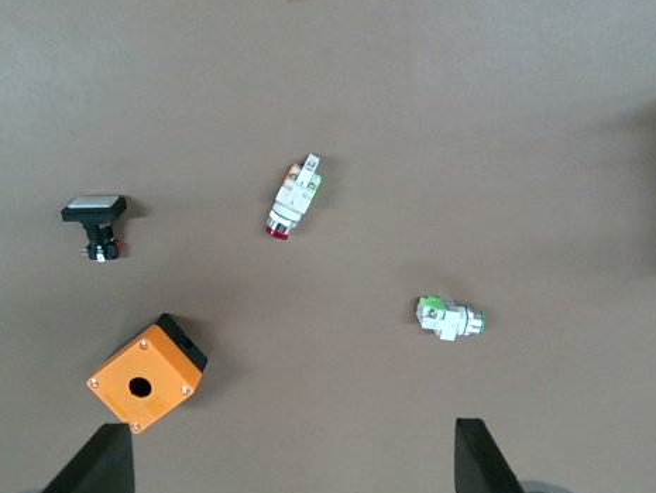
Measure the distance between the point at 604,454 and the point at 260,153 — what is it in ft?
1.632

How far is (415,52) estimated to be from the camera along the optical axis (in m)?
0.493

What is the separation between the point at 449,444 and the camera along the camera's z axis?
1.989 ft

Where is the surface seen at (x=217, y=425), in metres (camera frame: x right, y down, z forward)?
(-0.119, 0.194, 0.601)

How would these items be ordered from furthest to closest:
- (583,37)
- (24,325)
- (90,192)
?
(24,325)
(90,192)
(583,37)

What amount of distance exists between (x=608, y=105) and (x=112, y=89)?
1.527 feet

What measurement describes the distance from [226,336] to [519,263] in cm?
30.9

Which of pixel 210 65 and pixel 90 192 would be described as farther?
pixel 90 192

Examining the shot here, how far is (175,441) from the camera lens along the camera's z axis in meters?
0.607

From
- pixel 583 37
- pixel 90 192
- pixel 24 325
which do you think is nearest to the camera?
pixel 583 37

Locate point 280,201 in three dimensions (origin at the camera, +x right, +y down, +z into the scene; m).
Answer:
(-0.044, -0.041, 0.499)

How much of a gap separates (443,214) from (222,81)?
9.67 inches

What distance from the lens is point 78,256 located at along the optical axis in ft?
1.802

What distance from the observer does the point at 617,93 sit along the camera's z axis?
50.1 centimetres

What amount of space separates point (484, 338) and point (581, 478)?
21.0cm

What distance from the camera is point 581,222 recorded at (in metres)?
0.536

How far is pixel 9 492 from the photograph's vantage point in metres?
0.626

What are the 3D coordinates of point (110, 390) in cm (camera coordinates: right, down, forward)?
(-20.4, 13.5, 51.7)

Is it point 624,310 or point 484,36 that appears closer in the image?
point 484,36

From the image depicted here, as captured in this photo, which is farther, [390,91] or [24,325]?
[24,325]

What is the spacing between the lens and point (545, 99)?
50.4 cm

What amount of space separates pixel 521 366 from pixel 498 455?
48.7 cm

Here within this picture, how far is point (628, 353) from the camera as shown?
0.575m
